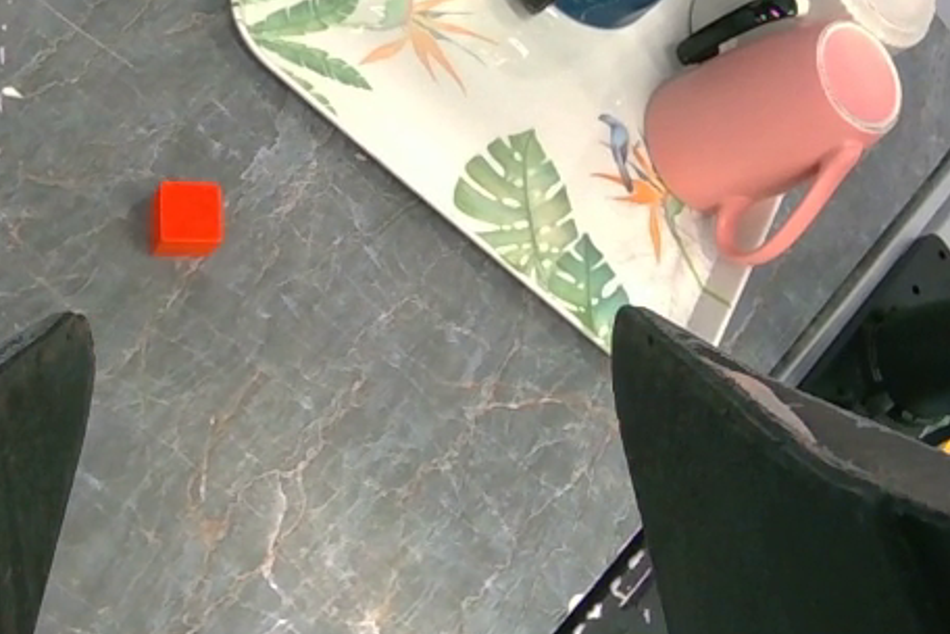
<question>If the camera wanted to lean toward the pink mug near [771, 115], which way would it lean, right or left?
A) right B) left</question>
<answer>A</answer>
<question>If the centre marker had to be moved to sit on the pink mug, should the marker go right or left?
A) right B) left</question>
<answer>A</answer>
